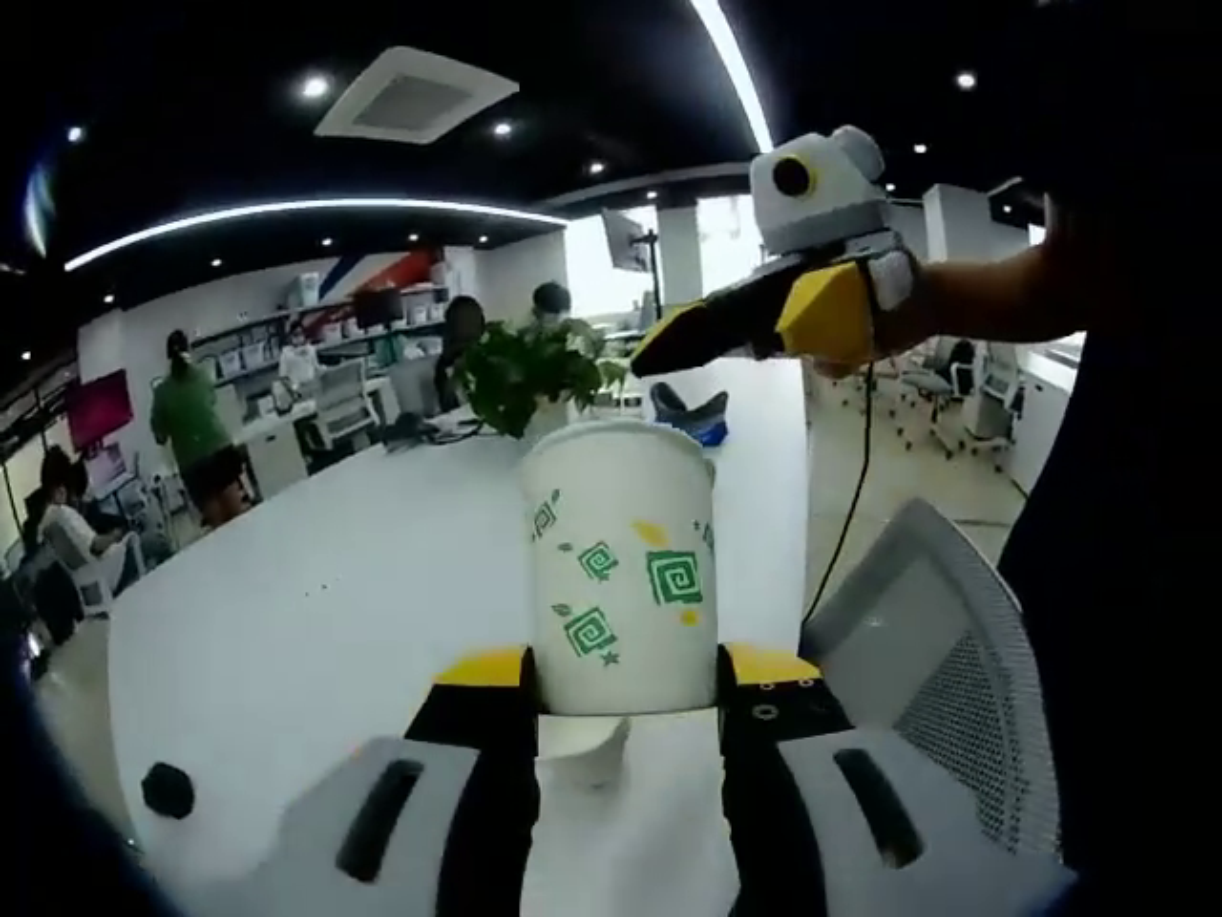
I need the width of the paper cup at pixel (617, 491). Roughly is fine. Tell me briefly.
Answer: Approximately 0.05 m.
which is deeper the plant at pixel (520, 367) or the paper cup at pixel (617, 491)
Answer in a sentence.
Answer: The plant is more distant.
